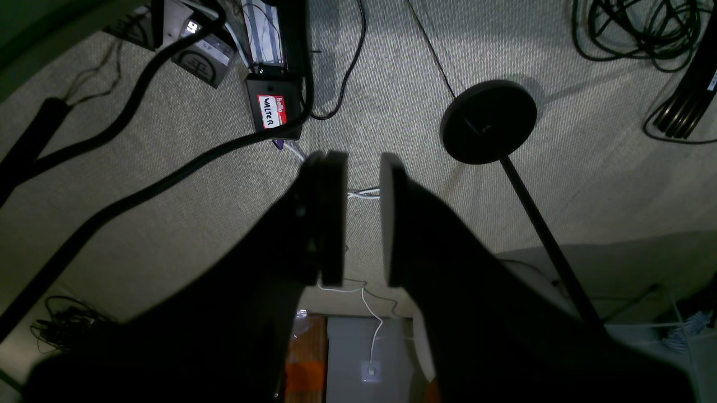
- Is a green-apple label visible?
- No
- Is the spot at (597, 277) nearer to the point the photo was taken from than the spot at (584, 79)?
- No
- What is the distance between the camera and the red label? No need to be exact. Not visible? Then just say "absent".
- 610 mm
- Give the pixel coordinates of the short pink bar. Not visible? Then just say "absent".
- absent
